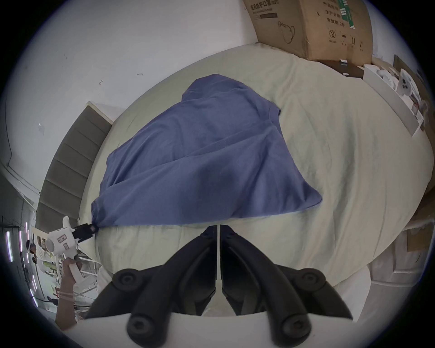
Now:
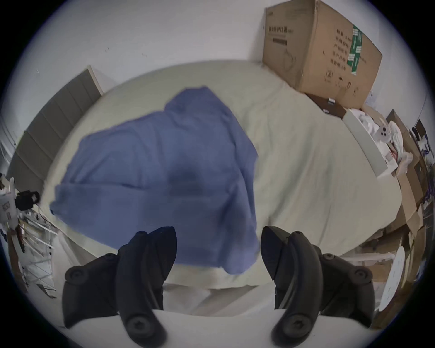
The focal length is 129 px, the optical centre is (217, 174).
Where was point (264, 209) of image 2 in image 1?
[325, 210]
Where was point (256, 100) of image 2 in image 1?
[274, 80]
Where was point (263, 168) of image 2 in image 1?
[313, 159]
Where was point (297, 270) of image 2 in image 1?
on the gripper
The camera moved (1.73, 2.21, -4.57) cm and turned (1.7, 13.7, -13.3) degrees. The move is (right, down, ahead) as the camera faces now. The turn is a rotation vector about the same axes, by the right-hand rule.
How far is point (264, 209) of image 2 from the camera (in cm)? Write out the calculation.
In image 1: (325, 210)
Lens distortion: too large to triangulate
Estimated depth ≈ 19.9 cm
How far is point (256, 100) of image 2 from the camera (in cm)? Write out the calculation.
In image 1: (274, 80)
Lens distortion: too large to triangulate
Estimated depth ≈ 36.0 cm
